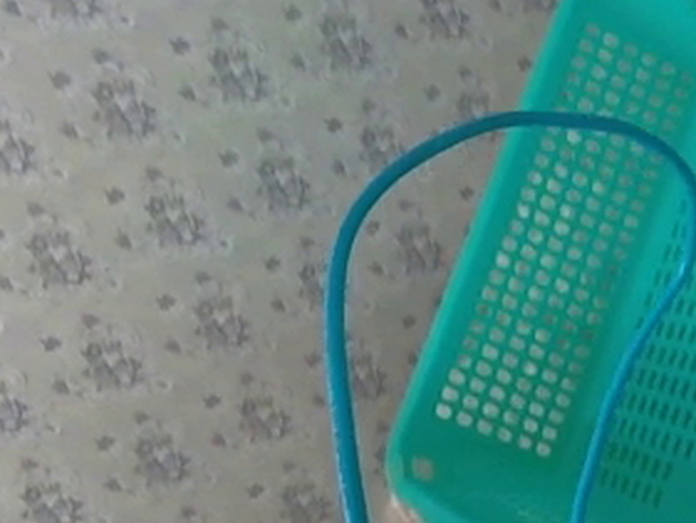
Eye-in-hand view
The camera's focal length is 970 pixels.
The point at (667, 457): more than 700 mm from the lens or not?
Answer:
Nope
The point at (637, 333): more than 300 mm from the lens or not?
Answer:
Yep
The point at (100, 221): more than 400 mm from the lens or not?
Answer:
Yep
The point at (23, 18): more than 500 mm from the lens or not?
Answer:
Yep
